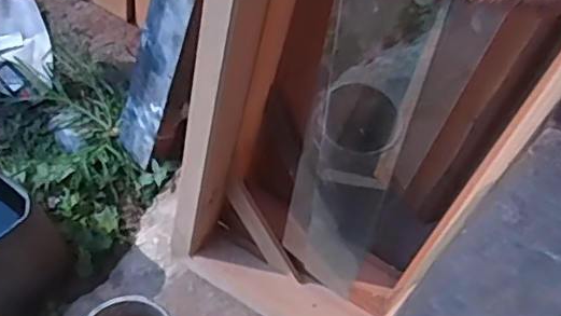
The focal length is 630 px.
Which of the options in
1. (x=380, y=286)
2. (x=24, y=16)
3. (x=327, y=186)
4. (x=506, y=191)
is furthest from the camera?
(x=24, y=16)

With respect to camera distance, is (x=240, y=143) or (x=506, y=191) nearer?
(x=506, y=191)

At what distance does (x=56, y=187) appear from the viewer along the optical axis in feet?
4.768

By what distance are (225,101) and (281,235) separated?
1.179ft

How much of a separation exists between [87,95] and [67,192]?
0.925 feet

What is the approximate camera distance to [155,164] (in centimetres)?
148.1

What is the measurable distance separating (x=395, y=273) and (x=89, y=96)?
881 millimetres

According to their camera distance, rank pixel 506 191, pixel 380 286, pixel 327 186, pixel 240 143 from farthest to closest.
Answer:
pixel 327 186 > pixel 380 286 > pixel 240 143 > pixel 506 191

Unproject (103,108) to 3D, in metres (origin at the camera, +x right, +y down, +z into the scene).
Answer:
(-0.450, -0.125, 1.604)

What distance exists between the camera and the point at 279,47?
3.537 ft

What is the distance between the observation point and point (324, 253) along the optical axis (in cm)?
124.2

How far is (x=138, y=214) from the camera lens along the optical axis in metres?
1.506

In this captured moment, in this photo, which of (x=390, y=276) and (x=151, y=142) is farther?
(x=151, y=142)

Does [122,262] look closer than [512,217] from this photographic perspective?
No

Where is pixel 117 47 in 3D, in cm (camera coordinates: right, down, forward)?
(-41.2, -27.6, 160.7)

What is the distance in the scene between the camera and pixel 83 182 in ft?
4.864

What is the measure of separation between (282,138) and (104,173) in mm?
521

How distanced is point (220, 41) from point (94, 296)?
0.723 m

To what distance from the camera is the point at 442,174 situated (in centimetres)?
127.7

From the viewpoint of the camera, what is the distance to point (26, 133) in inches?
62.65

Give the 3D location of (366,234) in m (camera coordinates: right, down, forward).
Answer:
(0.187, 0.168, 1.381)

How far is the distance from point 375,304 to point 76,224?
712 mm

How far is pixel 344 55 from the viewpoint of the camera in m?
1.689
